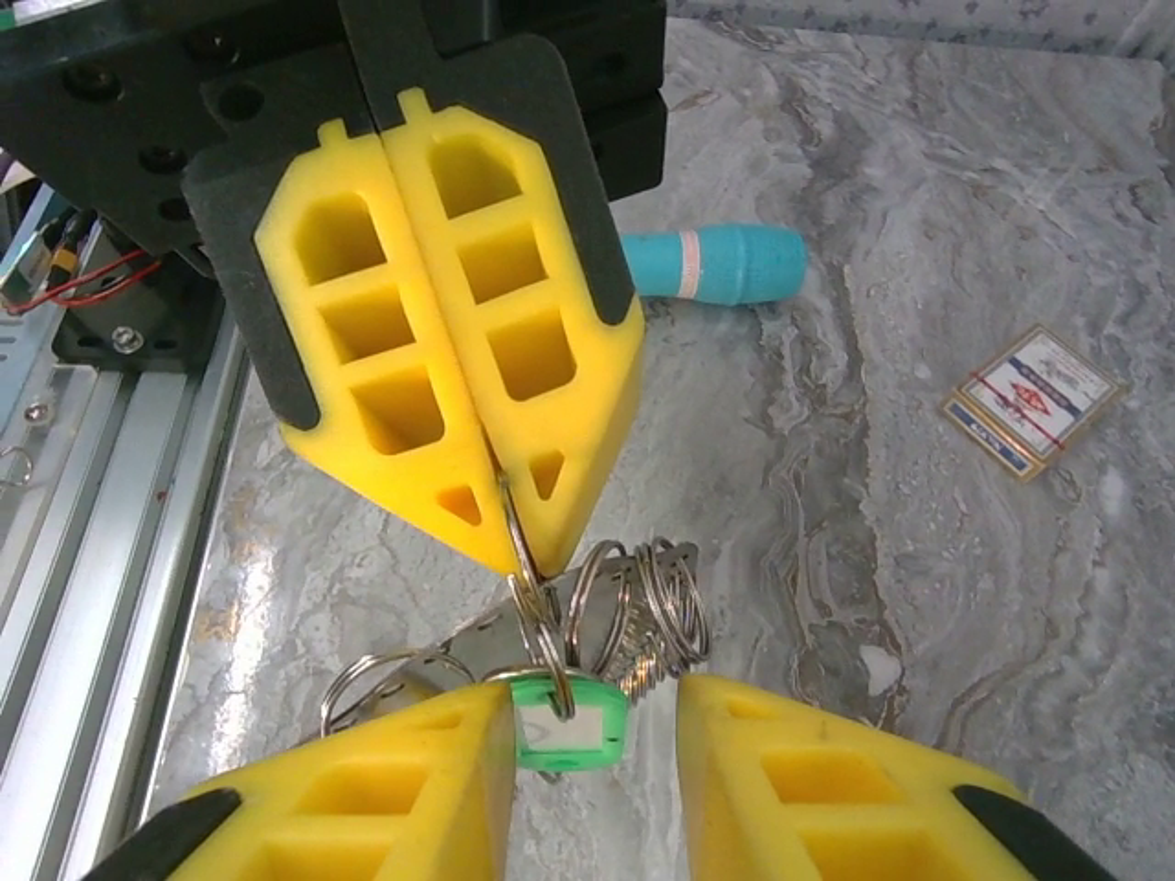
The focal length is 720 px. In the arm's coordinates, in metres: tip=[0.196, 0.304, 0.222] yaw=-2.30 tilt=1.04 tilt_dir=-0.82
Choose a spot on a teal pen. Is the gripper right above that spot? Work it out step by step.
Teal pen: at (707, 267)
Where the gripper would land: (585, 733)
Offset right in the image ≈ 0.088 m
Offset up in the image ≈ 0.266 m
Image right, in the arm's axes = (cos(yaw), sin(yaw)) = (cos(-2.30), sin(-2.30)) = (-0.666, -0.746)
Image up, in the arm's axes = (-sin(yaw), cos(yaw)) = (0.746, -0.666)
Move = offset right × image right + offset up × image up = 0.088 × (-0.666, -0.746) + 0.266 × (0.746, -0.666) = (0.140, -0.243) m
Goal = tip + move = (0.196, 0.304) + (0.140, -0.243) = (0.336, 0.061) m
Distance to move = √(0.140² + (-0.243)²) = 0.280 m
Lined up (within 0.02 m)? 0.280 ≥ 0.02, so no
